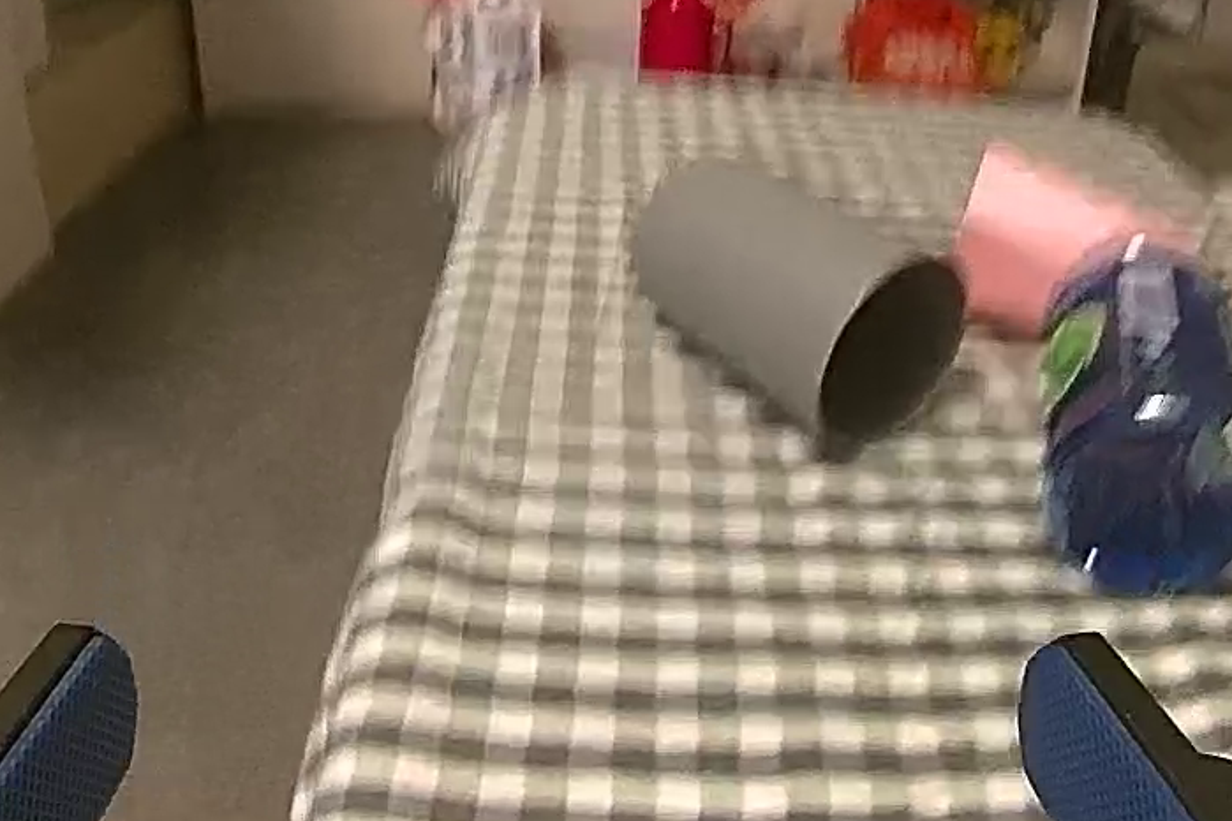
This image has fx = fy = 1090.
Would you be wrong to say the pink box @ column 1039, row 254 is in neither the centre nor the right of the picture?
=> yes
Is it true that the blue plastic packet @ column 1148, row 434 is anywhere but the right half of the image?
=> no
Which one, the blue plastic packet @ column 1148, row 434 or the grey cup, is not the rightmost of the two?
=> the grey cup
